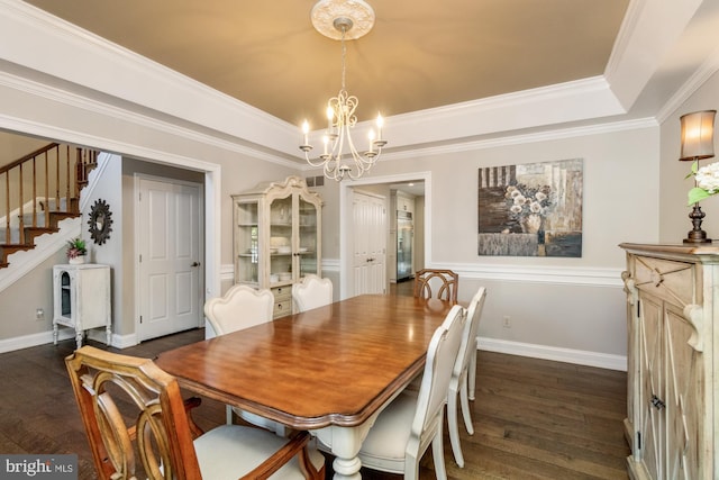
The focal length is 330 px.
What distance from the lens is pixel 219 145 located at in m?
3.59

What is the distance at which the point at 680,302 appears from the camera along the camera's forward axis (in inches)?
45.6

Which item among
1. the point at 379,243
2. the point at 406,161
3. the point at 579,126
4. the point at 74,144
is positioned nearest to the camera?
the point at 74,144

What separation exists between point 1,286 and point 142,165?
1966 millimetres

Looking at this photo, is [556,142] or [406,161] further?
[406,161]

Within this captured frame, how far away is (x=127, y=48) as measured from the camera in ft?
8.04

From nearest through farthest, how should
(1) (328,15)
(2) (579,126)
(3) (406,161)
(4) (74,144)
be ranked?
(1) (328,15) < (4) (74,144) < (2) (579,126) < (3) (406,161)

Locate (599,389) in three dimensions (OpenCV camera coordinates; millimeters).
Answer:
(1979, 1233, 2762)

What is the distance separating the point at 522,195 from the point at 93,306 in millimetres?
4890

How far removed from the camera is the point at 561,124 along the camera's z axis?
10.4 ft

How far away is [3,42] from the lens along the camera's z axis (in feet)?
6.45

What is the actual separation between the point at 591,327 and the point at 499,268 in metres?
1.00

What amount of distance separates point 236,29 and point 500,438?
3.16 metres

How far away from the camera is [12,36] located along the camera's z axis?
2.00 meters

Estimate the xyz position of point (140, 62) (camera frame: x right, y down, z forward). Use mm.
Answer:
(-1692, -1374, 2592)

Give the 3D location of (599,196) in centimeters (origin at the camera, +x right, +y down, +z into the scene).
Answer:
(230, -42, 321)

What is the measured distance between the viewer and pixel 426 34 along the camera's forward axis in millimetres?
2275

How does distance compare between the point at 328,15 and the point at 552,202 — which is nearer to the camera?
the point at 328,15

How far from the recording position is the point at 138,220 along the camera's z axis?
13.1 feet

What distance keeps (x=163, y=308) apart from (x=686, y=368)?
4797 mm

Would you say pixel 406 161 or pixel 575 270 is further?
pixel 406 161

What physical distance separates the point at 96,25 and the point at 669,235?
453 cm

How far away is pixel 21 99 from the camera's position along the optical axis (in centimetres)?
223
